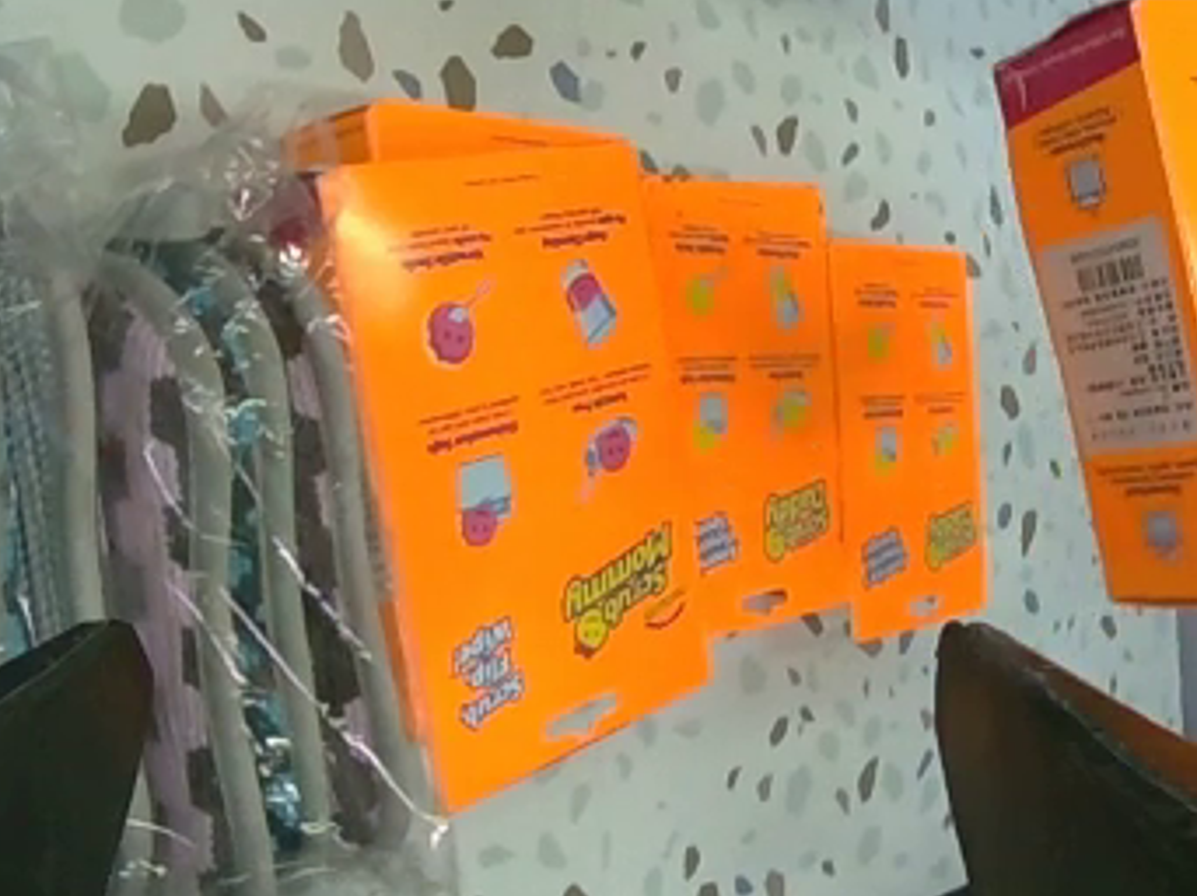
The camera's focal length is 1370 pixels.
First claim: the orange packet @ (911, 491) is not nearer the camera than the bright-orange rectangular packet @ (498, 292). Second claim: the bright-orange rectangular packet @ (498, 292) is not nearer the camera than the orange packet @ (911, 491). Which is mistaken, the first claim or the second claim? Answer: the second claim
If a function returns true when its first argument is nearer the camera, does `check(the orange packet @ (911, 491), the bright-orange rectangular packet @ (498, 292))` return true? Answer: no
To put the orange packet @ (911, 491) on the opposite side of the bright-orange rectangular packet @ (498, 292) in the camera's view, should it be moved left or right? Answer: left
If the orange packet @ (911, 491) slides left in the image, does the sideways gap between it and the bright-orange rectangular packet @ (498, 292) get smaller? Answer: yes
